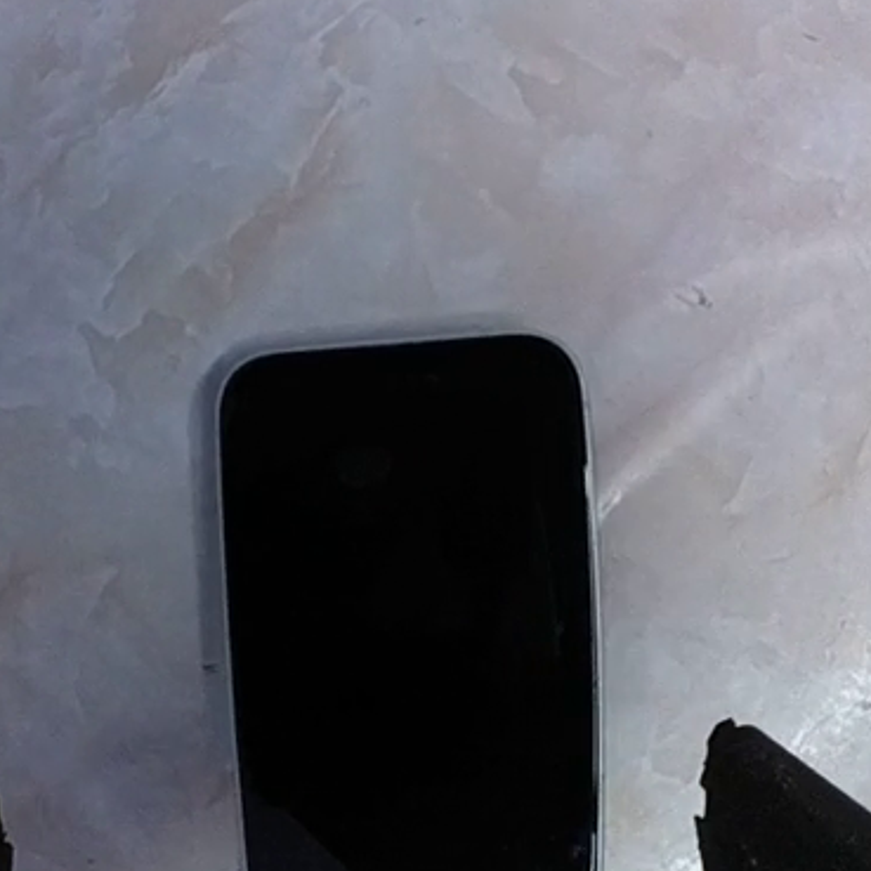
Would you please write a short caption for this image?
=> A phone resting on a marbled surface near a robot gripper.
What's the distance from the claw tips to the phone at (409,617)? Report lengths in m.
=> 0.058
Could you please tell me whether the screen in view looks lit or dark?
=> The screen looks dark.
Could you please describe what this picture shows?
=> A smartphone with a dark screen lies on a pale, marbled surface, with part of a black gripper visible at the lower right.
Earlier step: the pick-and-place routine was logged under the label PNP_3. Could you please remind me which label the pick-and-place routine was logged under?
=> PNP_3
